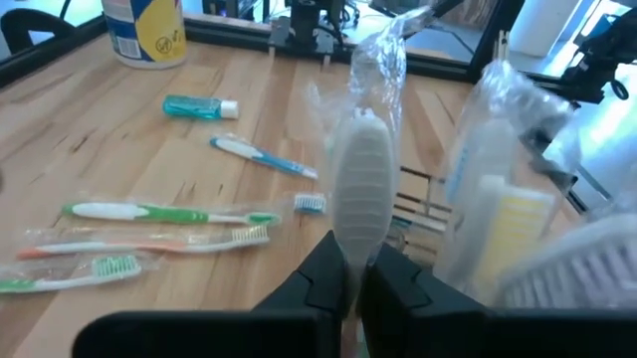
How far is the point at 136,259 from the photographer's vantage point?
0.819ft

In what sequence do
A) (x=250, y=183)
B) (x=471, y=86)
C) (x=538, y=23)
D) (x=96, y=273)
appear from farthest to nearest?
1. (x=538, y=23)
2. (x=471, y=86)
3. (x=250, y=183)
4. (x=96, y=273)

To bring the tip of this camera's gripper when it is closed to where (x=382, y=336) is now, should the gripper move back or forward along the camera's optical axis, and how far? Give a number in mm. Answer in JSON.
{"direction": "back", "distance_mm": 36}

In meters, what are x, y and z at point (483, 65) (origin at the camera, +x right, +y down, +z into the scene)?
(0.322, -0.232, 0.634)

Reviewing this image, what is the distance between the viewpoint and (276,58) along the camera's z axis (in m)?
0.614

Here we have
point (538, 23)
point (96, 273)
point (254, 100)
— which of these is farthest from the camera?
point (538, 23)

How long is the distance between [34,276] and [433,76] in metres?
0.673

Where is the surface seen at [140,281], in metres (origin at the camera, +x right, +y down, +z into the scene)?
(-0.133, 0.074, 0.236)

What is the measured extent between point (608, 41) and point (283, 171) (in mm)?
701

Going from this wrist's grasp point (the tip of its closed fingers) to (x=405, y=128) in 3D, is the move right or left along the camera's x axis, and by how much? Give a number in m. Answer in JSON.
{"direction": "right", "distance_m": 0.116}

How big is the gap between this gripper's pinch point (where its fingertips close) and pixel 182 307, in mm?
174

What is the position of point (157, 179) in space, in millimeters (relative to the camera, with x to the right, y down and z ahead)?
(-163, -2, 321)

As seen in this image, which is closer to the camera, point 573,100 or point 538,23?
point 573,100

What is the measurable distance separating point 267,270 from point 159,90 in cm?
33.8

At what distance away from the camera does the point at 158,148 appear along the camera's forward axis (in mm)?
357

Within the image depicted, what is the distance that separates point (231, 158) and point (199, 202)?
0.075 m

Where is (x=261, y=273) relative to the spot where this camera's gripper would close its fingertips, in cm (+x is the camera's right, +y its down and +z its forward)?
(-5.7, 5.4, 14.7)

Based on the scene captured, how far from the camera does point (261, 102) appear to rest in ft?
1.548

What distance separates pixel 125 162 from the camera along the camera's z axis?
332mm

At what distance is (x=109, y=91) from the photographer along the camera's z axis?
434 mm

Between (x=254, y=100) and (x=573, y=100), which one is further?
(x=573, y=100)

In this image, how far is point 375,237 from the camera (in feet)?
0.245

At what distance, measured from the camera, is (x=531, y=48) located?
3.745m

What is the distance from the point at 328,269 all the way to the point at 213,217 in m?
0.238

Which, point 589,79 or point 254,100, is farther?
point 589,79

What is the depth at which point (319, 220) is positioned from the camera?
31.0 cm

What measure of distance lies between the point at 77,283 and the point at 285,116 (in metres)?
0.305
